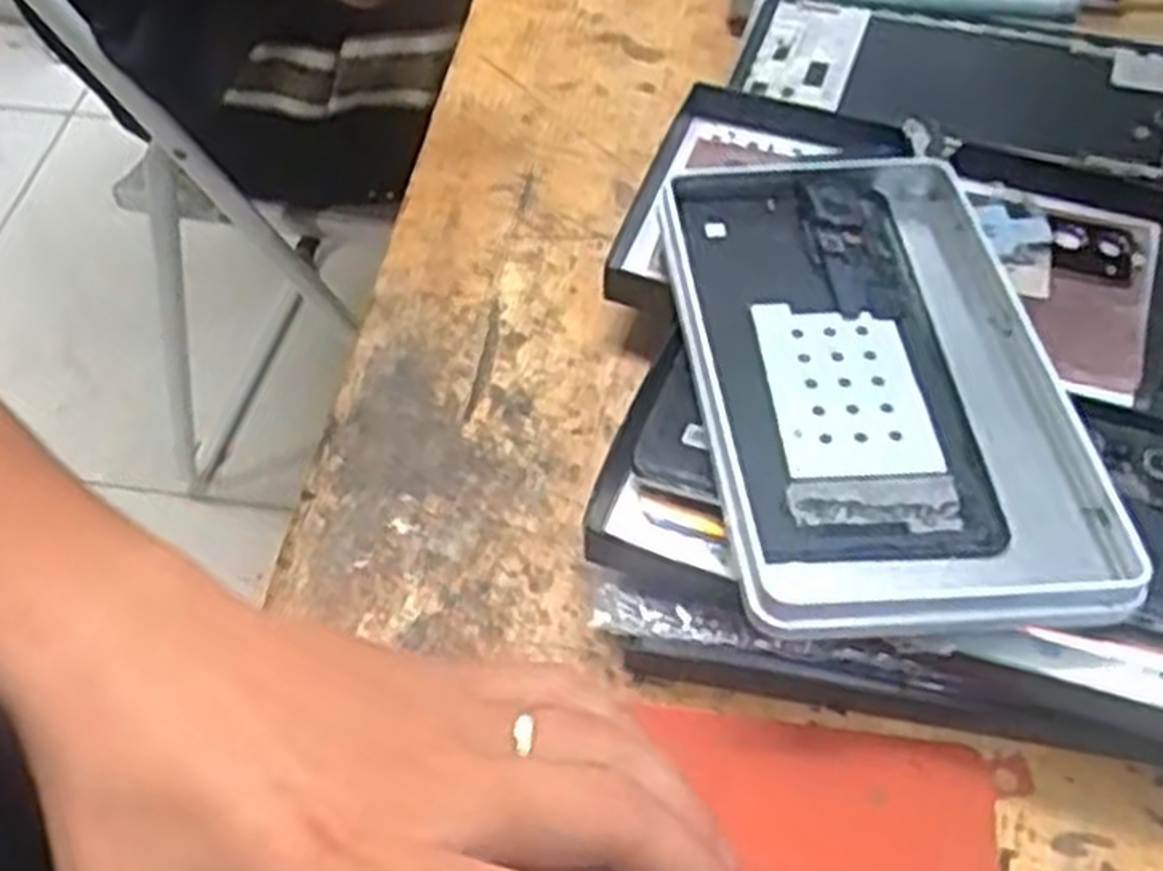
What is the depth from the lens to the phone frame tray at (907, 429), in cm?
33.7
